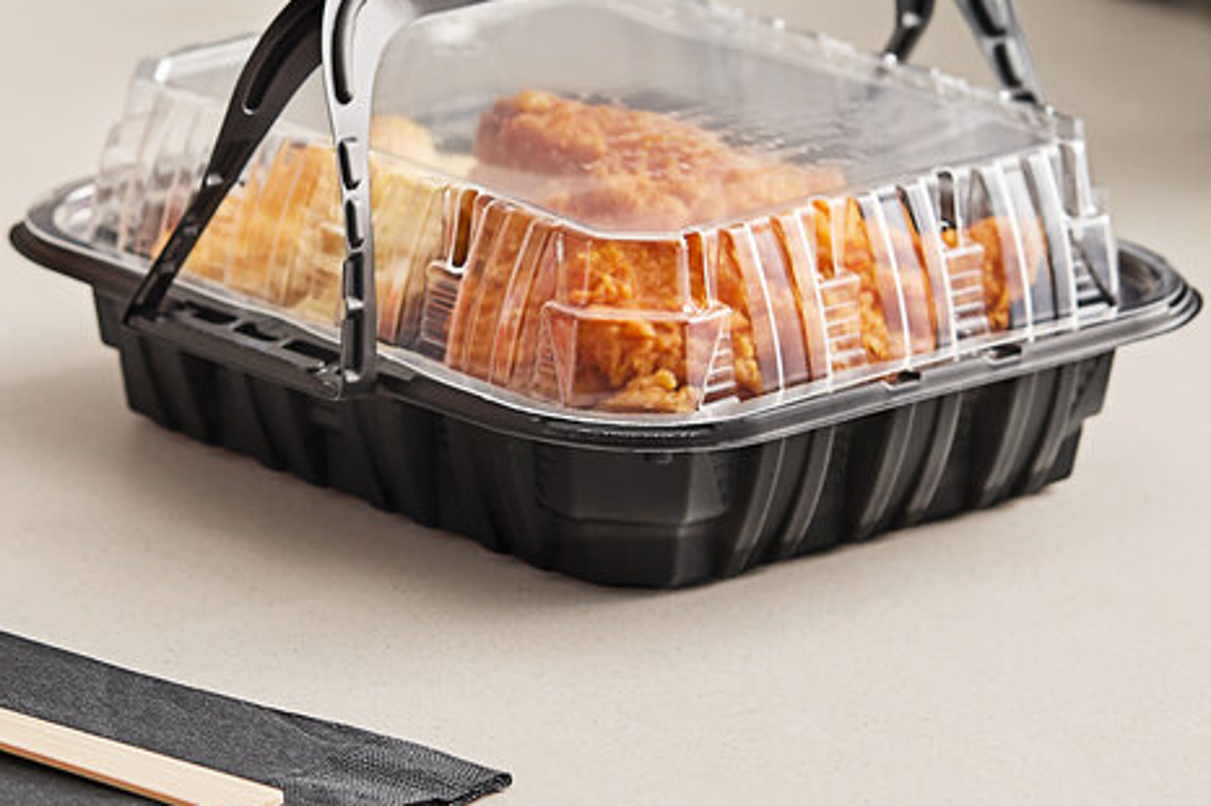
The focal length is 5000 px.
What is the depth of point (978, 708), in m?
1.076
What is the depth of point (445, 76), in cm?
121.4
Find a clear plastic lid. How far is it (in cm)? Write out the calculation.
Pixel: (632, 206)
Edge pixels: (102, 183), (1108, 230)
Size in pixels = √((1108 - 102)² + (230 - 183)²) = 1007 px
Real size ≈ 23.0 cm
Distance from the camera = focal length · real size / size in pixels = 5000 · 23.0 / 1007 = 114.2 cm
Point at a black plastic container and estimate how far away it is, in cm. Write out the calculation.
Pixel: (596, 453)
Edge pixels: (35, 256), (1178, 276)
Size in pixels = √((1178 - 35)² + (276 - 256)²) = 1143 px
Real size ≈ 25.8 cm
Distance from the camera = focal length · real size / size in pixels = 5000 · 25.8 / 1143 = 112.9 cm
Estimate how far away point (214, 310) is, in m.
1.156
